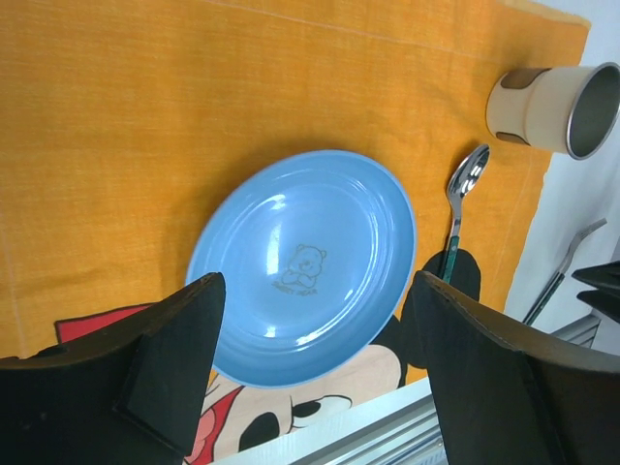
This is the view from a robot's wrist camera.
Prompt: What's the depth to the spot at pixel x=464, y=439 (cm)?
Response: 9.7 cm

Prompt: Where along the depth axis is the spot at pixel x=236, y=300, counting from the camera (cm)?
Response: 28.6 cm

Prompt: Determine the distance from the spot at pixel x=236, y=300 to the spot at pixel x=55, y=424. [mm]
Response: 229 mm

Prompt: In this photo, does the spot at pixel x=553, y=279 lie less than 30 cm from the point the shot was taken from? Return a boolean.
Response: false

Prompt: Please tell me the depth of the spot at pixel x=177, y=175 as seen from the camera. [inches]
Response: 9.3 in

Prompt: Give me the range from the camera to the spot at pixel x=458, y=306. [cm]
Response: 10.4 cm

